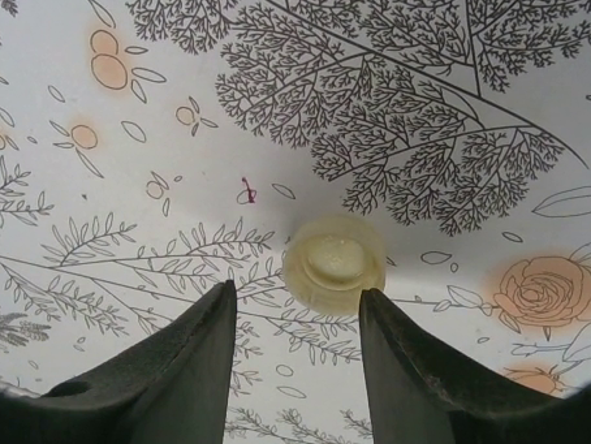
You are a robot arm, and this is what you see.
Operator: the depth at the surface at (551,331)? Use a full sentence.
Robot: The depth of the surface at (551,331) is 15.6 cm.
Operator: What depth would a depth sensor at the camera report for the surface at (11,139)? Use a full sentence.
Robot: The distance between the lens and the surface at (11,139) is 16.6 cm.
Operator: Let me know the depth of the pale round bottle cap at (336,263). Use a full sentence.
Robot: The estimated depth of the pale round bottle cap at (336,263) from the camera is 15.5 cm.
Operator: the depth at the surface at (504,117)? Use a full sentence.
Robot: In camera coordinates, the surface at (504,117) has a depth of 12.8 cm.
Operator: I'd like the distance from the camera to the surface at (288,249). Use a full sentence.
Robot: The range from the camera to the surface at (288,249) is 15.8 cm.
Operator: How far does the surface at (245,152) lie from the point of view of this shot? Use a full sentence.
Robot: The distance from the camera to the surface at (245,152) is 14.9 cm.
Operator: How far is the surface at (210,253) from where the picture was taken? Use a full sentence.
Robot: The z-distance from the camera to the surface at (210,253) is 17.1 cm.
